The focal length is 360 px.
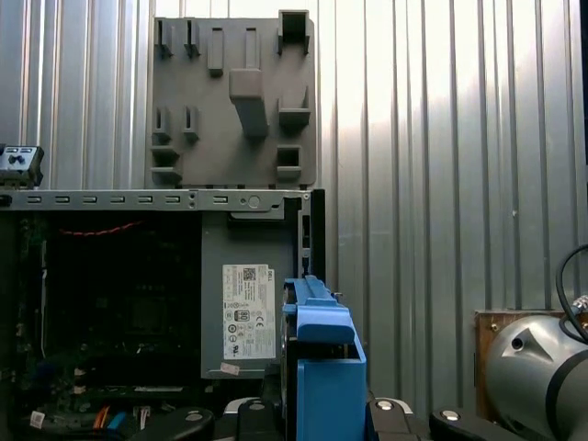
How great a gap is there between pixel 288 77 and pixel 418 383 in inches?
16.64

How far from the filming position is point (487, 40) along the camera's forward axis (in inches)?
18.96

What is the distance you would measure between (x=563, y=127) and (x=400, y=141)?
22.2 centimetres

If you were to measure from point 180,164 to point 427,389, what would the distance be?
418 mm

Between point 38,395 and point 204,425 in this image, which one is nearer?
point 204,425

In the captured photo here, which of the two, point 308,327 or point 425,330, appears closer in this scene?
point 308,327

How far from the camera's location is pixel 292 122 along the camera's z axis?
1.490 feet

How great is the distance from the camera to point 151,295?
0.431 metres

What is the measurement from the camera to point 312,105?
1.524 ft

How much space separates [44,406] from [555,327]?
1.975ft

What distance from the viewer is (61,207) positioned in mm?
284

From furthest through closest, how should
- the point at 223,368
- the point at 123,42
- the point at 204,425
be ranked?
1. the point at 123,42
2. the point at 223,368
3. the point at 204,425

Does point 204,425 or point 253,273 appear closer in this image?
point 204,425

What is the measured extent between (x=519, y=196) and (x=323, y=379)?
0.470m

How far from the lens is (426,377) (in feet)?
1.501

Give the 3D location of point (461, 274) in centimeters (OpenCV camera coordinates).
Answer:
(21.5, 6.3, 46.4)

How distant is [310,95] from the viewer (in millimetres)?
465

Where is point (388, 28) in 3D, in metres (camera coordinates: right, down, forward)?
(0.125, -0.262, 0.479)

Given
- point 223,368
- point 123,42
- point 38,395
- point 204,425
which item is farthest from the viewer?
point 123,42

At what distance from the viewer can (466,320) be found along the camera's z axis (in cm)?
46.2

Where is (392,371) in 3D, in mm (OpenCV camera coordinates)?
(124, 185, 457)

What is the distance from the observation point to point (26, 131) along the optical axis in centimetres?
45.7

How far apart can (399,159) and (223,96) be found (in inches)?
9.38
